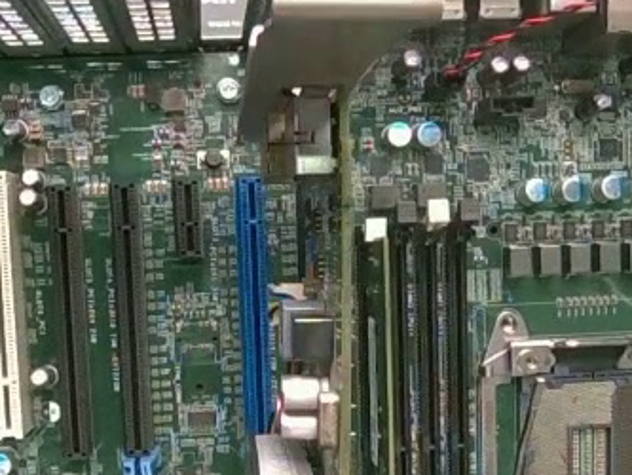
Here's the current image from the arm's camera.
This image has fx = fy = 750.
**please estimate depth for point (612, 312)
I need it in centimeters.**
26.9cm

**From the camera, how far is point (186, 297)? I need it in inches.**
9.8in

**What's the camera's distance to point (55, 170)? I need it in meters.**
0.244m

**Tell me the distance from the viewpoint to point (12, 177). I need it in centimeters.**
23.3cm

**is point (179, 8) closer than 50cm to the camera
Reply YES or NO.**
YES

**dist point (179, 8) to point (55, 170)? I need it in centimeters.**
7.2cm

